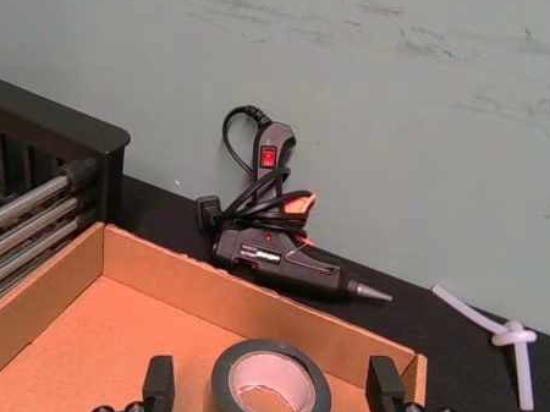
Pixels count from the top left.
true distance the spot at pixel (427,302) to the spot at pixel (350,404) (centimetres): 12
camera proximity the spot at pixel (350,404) vs the spot at pixel (427,302): spot at pixel (350,404)
the spot at pixel (389,219) depth estimate (centimetres): 35
depth offset the spot at pixel (220,38) relative to the spot at pixel (69,306) (centimetres): 6
